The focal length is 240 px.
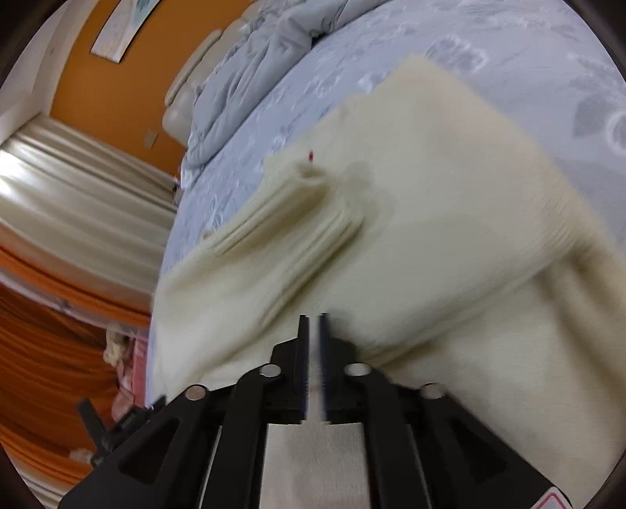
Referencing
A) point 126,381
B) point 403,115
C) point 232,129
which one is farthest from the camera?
point 126,381

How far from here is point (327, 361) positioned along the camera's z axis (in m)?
0.087

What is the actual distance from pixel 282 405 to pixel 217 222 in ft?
1.063

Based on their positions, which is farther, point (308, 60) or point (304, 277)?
point (308, 60)

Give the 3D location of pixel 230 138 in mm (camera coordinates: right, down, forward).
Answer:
(-255, -380, 635)

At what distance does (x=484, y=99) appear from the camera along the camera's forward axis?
9.2cm

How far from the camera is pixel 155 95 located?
1.208 m

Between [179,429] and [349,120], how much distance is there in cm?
22.4

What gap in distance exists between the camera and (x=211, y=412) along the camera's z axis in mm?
63

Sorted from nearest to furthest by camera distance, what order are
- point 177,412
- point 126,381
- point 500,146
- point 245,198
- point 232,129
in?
point 177,412
point 500,146
point 245,198
point 232,129
point 126,381

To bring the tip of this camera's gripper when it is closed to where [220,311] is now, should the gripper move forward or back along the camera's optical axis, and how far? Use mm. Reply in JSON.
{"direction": "forward", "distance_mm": 38}

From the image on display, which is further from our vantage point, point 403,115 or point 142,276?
point 142,276

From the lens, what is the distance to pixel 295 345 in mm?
98

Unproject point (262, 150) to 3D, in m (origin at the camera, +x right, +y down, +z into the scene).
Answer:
(-0.077, -0.168, 0.329)

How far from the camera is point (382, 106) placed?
153 mm

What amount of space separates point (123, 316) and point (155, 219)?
0.788 meters

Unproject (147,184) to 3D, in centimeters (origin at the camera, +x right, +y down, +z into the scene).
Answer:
(-140.5, -66.8, 161.4)

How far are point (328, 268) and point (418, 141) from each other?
9.4cm

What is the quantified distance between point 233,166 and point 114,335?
139.9 cm

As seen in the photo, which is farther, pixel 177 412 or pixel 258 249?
pixel 258 249

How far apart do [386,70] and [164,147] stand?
2.107 m

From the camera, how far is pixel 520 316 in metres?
0.066

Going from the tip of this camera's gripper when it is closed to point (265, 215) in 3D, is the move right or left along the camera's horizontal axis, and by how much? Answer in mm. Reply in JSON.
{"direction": "left", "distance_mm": 32}

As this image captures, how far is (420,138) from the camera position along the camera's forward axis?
0.121 m

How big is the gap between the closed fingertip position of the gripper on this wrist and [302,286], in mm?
30

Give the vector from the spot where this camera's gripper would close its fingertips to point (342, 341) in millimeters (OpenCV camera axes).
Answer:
(10, -4, -31)

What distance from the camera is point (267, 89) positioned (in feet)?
1.916
